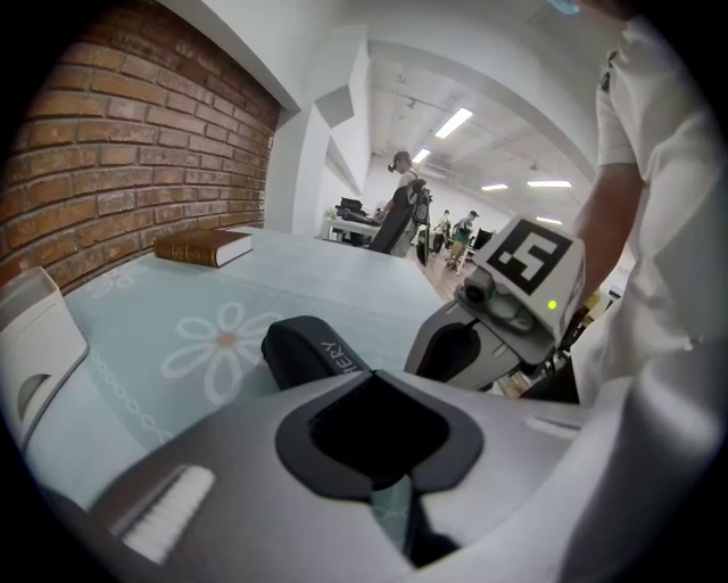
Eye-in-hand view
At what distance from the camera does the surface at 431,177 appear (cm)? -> around 442.0 centimetres
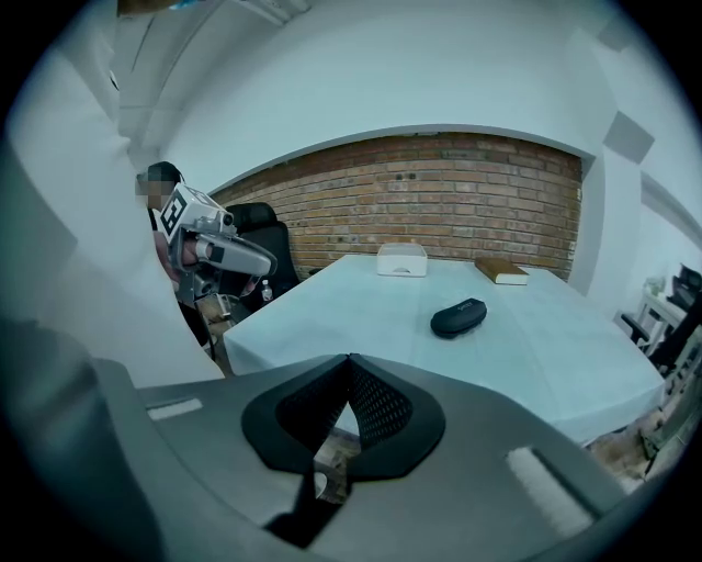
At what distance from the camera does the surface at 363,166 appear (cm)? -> around 85.3 centimetres
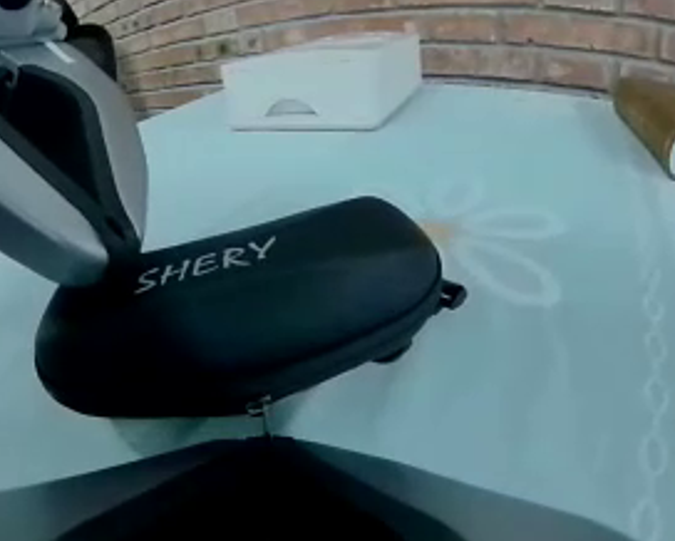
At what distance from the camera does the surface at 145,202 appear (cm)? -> around 12.0 centimetres
